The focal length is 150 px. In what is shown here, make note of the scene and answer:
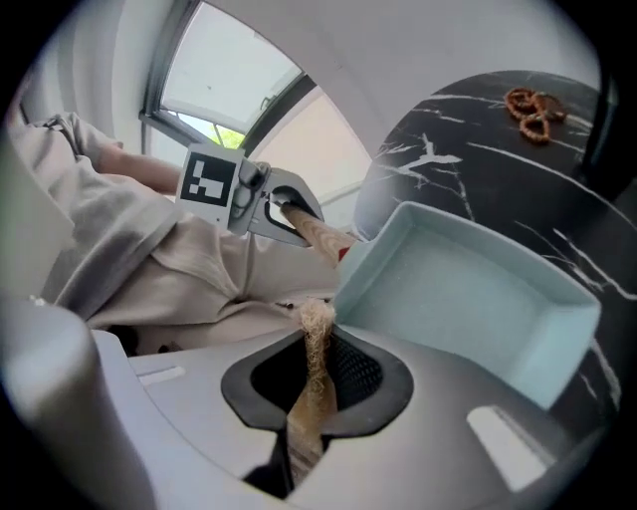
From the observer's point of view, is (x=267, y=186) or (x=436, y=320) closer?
(x=436, y=320)

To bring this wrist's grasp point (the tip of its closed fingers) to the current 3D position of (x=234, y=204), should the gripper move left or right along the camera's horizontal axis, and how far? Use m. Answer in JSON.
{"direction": "left", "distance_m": 0.098}

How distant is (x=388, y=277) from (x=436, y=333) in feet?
0.23

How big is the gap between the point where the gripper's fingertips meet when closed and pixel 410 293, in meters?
0.10

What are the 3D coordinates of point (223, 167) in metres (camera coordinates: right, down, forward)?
(-0.101, -0.088, 0.132)

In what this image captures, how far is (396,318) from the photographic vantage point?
0.430 feet

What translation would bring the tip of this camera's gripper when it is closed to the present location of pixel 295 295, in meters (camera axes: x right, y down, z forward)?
(-0.041, 0.034, 0.184)

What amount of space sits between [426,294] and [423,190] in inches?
5.03

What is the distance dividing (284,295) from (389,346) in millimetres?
250

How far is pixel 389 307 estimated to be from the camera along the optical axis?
139mm

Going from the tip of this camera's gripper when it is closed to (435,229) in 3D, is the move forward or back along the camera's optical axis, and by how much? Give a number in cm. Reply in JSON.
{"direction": "forward", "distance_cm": 2.4}

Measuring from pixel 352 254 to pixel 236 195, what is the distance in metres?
0.15

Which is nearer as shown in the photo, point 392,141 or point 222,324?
point 222,324

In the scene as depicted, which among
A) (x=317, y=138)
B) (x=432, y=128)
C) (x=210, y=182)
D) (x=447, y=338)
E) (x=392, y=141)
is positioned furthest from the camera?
(x=317, y=138)

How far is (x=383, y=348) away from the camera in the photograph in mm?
63

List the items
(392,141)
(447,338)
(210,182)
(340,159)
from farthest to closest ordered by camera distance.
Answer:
(340,159), (392,141), (210,182), (447,338)

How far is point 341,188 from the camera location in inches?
44.28

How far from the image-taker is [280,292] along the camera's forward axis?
0.932ft

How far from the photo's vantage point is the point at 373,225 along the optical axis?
19.5 cm

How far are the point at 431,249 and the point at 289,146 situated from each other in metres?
1.06

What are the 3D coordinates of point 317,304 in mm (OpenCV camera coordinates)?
(-2, 37, 102)

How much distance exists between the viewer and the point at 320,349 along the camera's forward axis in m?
0.09

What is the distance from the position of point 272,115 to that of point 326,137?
35.5 cm

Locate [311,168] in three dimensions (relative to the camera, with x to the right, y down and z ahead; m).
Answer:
(-0.061, -0.596, 1.007)

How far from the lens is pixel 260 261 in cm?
26.8

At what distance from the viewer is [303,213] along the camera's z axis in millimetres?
216

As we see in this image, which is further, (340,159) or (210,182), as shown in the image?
(340,159)
